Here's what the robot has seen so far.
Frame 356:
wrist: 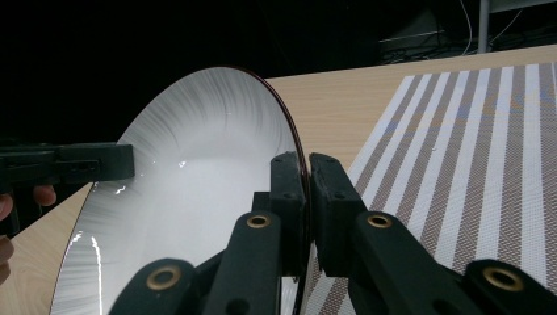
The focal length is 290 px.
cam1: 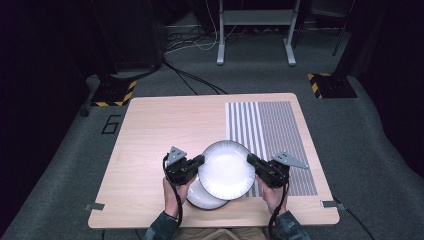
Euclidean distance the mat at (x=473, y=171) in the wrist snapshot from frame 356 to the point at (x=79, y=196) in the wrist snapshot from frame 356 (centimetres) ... 56
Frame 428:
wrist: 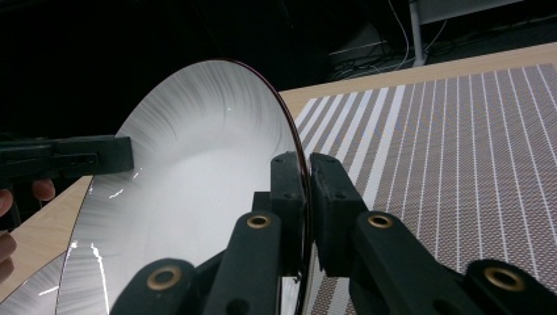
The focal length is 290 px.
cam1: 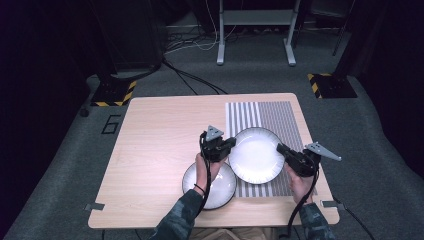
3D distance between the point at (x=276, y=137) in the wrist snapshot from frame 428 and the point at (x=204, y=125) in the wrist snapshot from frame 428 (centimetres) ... 6
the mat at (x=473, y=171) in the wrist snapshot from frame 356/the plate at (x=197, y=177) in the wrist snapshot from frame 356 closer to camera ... plate
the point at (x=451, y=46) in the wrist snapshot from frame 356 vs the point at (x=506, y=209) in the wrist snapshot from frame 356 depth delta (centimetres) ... 170
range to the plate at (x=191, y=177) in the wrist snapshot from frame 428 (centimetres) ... 18
